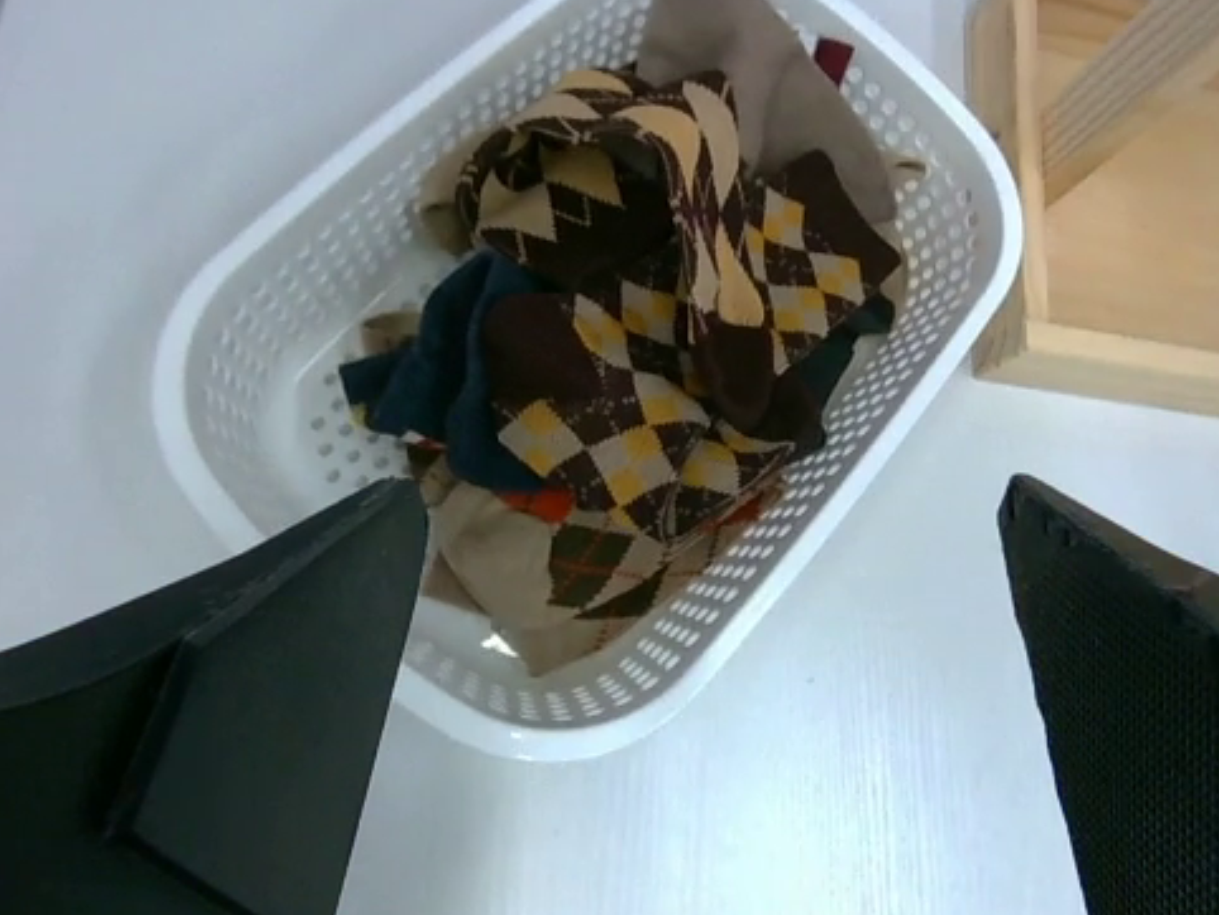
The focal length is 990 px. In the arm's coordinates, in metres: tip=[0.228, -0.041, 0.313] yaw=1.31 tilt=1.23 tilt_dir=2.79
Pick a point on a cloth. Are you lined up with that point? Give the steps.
Cloth: at (701, 26)
Where the gripper would land if lowered straight down: (540, 645)
Error right in the image ≈ 0.050 m
Error up in the image ≈ 0.263 m
Image right, in the arm's axes = (cos(yaw), sin(yaw)) = (cos(1.31), sin(1.31)) = (0.258, 0.966)
Image up, in the arm's axes = (-sin(yaw), cos(yaw)) = (-0.966, 0.258)
Move = error right × image right + error up × image up = 0.050 × (0.258, 0.966) + 0.263 × (-0.966, 0.258) = (-0.241, 0.116) m
Target = tip + move = (0.228, -0.041) + (-0.241, 0.116) = (-0.013, 0.075) m
Distance to move = √((-0.241)² + 0.116²) = 0.267 m
Lined up (within 0.02 m)? 0.267 ≥ 0.02, so no
